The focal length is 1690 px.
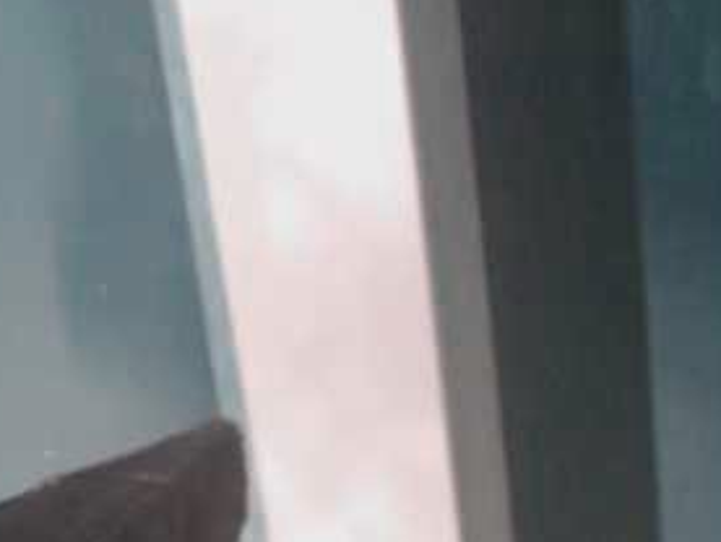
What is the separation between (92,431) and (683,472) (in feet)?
0.199

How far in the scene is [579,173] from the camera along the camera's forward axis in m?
0.159

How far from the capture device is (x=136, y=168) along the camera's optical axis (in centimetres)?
16.5

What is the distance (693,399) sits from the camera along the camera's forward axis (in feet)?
0.545

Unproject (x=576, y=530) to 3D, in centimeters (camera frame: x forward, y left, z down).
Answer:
(17.1, -2.2, 2.6)

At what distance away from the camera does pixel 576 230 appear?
161mm

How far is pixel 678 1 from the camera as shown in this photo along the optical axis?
0.153 meters

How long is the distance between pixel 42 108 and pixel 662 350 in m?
0.064

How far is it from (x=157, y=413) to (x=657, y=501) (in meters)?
0.052

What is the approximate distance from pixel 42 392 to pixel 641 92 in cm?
6.8

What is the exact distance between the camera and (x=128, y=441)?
0.576ft

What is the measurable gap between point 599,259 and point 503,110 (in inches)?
0.69

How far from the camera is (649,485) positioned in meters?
0.169

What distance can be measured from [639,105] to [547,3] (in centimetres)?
1.3

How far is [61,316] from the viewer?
0.563 feet

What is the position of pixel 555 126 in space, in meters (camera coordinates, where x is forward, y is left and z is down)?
(0.157, -0.018, -0.013)

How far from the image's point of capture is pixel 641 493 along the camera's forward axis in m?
0.170

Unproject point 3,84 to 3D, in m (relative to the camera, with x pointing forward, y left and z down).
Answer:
(0.164, 0.033, -0.017)
